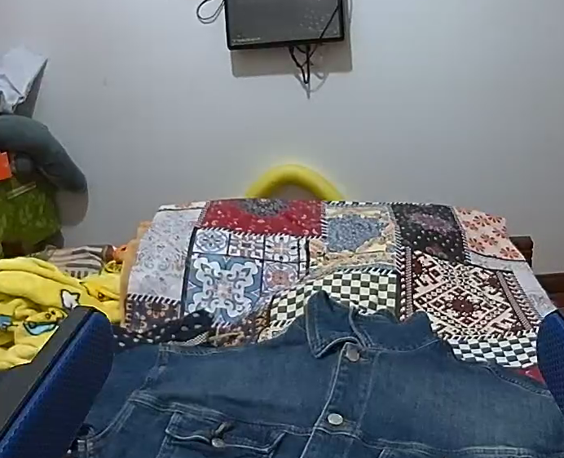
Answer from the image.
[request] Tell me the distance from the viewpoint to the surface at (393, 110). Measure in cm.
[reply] Somewhere near 162.3 cm.
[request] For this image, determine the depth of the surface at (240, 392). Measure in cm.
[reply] 55.9 cm.
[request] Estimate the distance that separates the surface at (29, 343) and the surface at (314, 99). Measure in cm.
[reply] About 126.1 cm.
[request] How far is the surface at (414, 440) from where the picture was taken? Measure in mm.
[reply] 470 mm, roughly.
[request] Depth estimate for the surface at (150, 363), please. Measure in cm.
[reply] 62.8 cm, roughly.
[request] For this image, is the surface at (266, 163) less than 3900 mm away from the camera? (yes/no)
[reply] yes
